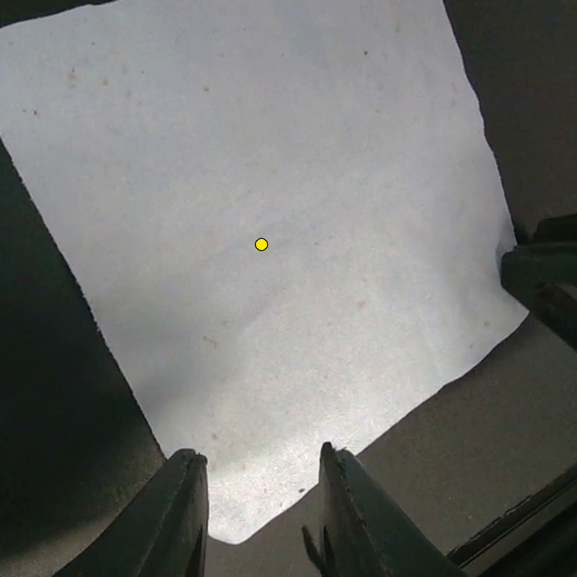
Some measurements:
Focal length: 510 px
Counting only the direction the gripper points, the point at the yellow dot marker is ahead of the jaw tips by 0.056 metres.
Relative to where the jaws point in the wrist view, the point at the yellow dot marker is 0.026 metres up.
